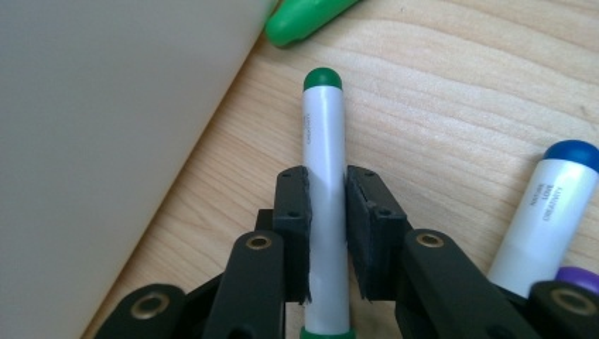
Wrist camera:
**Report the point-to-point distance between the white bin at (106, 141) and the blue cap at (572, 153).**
Roughly 138 millimetres in a straight line.

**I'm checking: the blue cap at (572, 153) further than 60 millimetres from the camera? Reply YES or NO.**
YES

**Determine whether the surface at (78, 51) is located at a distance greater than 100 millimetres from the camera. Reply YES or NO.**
NO

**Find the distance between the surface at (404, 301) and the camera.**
It's roughly 71 millimetres from the lens.

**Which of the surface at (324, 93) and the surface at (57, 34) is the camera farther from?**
The surface at (324, 93), it's more distant.

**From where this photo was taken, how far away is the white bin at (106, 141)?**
It's 85 millimetres away.

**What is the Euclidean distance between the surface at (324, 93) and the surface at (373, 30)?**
The distance is about 58 millimetres.

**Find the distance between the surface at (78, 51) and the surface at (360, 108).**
It comes to 93 millimetres.

